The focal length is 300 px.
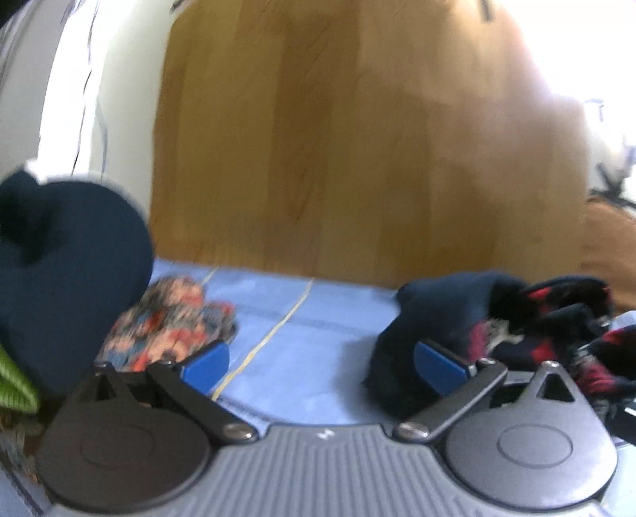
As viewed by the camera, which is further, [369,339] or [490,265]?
[490,265]

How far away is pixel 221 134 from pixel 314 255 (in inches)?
9.42

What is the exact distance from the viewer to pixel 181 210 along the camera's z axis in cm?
45.0

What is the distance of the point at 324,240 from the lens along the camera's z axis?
0.43 metres

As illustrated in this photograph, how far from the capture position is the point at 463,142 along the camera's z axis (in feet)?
1.16

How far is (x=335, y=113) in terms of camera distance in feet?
1.22

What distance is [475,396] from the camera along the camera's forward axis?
0.233ft

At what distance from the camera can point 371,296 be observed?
0.42 m

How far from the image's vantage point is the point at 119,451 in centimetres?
4.2

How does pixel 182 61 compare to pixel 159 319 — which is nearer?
pixel 159 319

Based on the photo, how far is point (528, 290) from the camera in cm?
23.3

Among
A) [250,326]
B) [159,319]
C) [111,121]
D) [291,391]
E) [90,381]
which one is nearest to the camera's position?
[90,381]

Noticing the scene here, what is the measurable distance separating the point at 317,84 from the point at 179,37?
292mm

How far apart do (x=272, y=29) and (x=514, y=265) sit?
521 millimetres

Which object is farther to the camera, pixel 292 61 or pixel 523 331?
pixel 292 61

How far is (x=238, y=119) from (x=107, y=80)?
360 millimetres

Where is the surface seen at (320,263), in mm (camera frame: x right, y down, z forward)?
(-7, -11, 438)

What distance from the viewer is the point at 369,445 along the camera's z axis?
5.6 centimetres

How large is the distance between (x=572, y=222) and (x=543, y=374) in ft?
1.42

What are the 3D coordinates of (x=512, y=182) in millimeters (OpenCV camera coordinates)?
(272, -128, 353)

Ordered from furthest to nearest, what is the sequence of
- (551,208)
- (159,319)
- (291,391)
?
(551,208)
(291,391)
(159,319)

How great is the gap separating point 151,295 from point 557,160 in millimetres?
545

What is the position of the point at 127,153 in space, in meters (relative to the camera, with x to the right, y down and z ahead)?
(-0.370, -0.219, 0.432)
